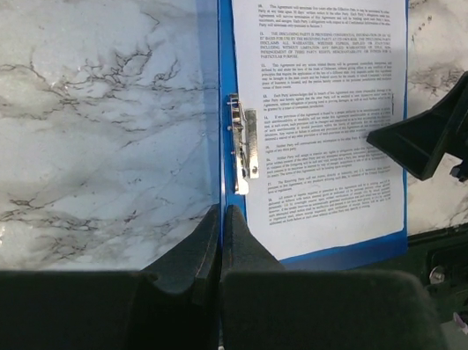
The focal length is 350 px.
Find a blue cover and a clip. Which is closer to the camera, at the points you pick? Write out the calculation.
Blue cover: pixel (386, 247), depth ≈ 43.7 cm
Clip: pixel (243, 120), depth ≈ 34.1 cm
Depths: 34.1 < 43.7
Closer to the camera: clip
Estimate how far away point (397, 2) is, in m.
0.397
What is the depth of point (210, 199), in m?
0.343
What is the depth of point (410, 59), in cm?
41.5
